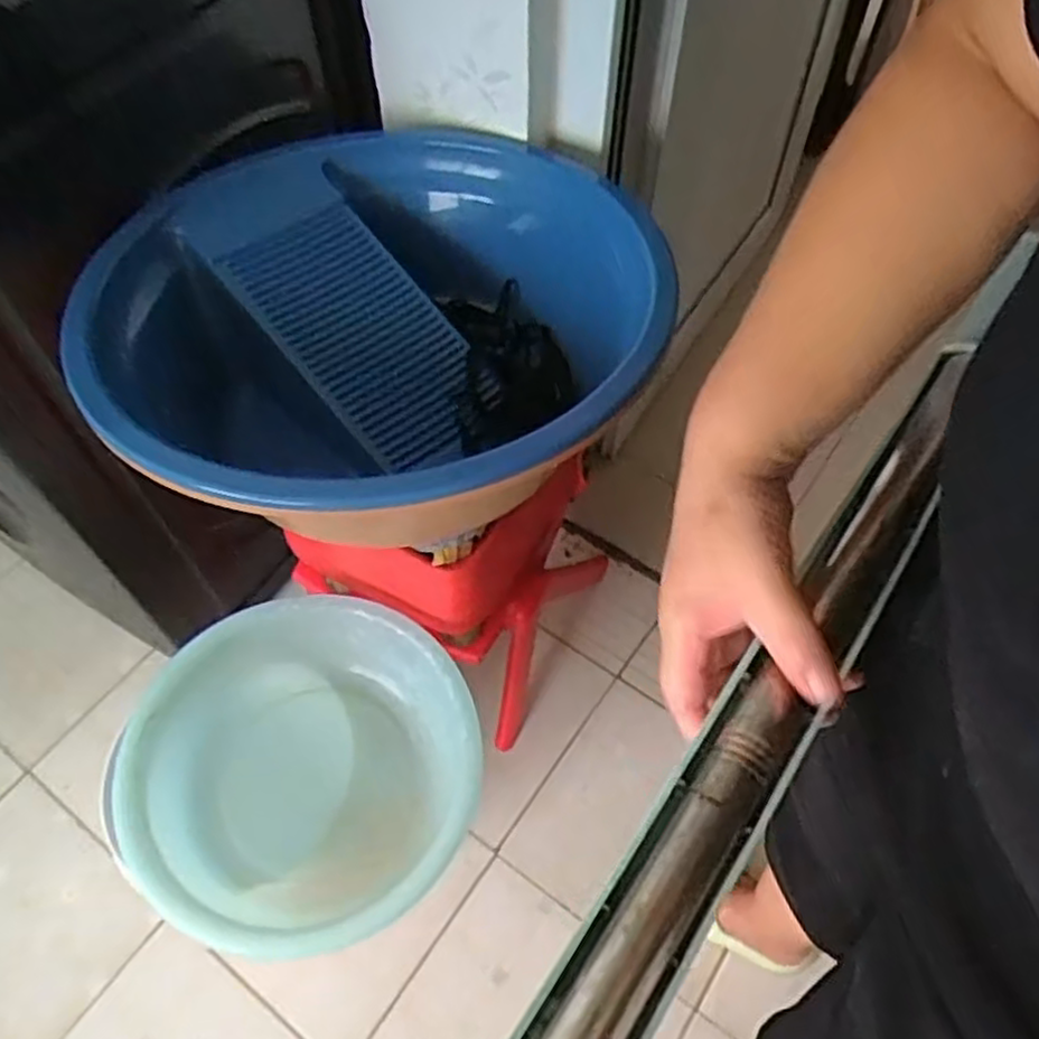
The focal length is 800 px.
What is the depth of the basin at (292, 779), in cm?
78.0
